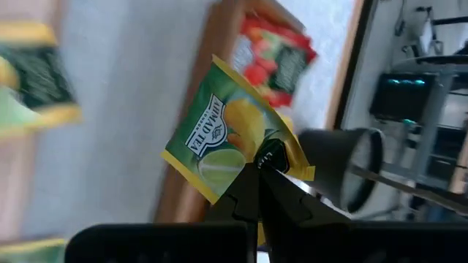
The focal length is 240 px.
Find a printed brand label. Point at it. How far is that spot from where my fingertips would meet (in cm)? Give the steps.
Where the fingertips would meet: at (262, 172), depth ≈ 10.9 cm
Printed brand label: at (208, 134), depth ≈ 11.0 cm
Ahead = object depth − fingertip depth = 11.0 − 10.9 = 0.1 cm
Right of the fingertips ≈ -2.5 cm
Down from the fingertips ≈ -1.7 cm
Straight-line distance = √(ahead² + right² + down²) = √(0.1² + (-2.5)² + (-1.7)²) = 3.0 cm
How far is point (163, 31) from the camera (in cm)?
20.5
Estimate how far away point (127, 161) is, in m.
0.207
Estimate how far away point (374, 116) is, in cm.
246.1
